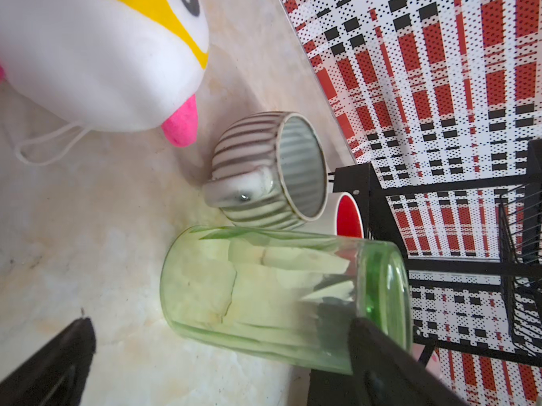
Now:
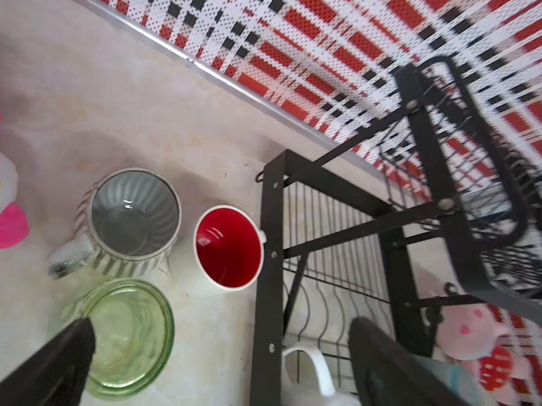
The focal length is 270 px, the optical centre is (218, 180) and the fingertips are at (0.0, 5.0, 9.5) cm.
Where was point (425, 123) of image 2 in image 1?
out of view
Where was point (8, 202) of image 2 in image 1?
[194, 91]
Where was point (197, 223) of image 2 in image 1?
[337, 205]
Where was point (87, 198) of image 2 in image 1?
[267, 129]
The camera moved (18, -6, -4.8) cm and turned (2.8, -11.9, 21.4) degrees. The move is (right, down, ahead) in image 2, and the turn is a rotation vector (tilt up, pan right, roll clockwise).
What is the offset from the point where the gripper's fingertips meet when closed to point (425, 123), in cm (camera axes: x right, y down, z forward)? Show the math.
Same point in image 1: out of view, so can't triangulate
Depth ~ 23.2 cm
Right of the camera ~ 17.8 cm
Down from the camera ~ -4.6 cm
Offset = (right, down, depth) - fingertips = (17.8, -4.6, 23.2) - (0.0, 5.0, 9.5) = (17.8, -9.6, 13.7) cm
Between the fingers? no
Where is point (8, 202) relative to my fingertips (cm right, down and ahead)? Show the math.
Same point in image 1: (194, 91)
Lens distortion: small
Without the rotation = (194, 91) rotated by (-2.8, 11.9, -21.4) degrees = (221, 110)
Disparity in x = 221 - 8 = 213 px
Pixels from centre = 221 - 218 = 3 px
Depth = (focal length * move right - pixels from centre * move ahead) / disparity = (270 * 18 - 3 * (-4.8)) / 213 = (4860 - (-14.4)) / 213 = 4874.4 / 213 = 22.9 cm
Right of the camera ~ -18.0 cm
Down from the camera ~ 1.8 cm
Offset = (right, down, depth) - fingertips = (-18.0, 1.8, 22.9) - (0.0, 5.0, 9.5) = (-18.0, -3.2, 13.4) cm
Between the fingers? no
